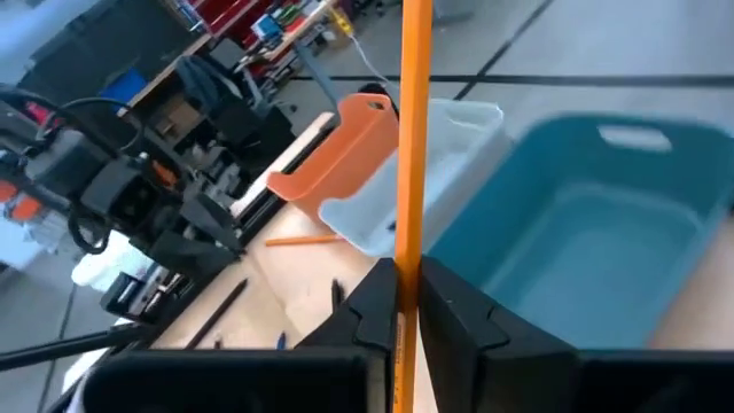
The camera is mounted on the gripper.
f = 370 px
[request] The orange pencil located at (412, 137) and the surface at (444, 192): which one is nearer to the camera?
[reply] The orange pencil located at (412, 137)
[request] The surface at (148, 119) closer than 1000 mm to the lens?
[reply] No
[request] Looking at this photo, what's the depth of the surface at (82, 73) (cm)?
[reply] 327.2 cm
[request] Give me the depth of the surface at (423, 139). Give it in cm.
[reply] 9.7 cm
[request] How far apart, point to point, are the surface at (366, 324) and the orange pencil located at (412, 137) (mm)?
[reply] 50 mm
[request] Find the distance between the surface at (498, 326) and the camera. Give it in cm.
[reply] 6.5 cm
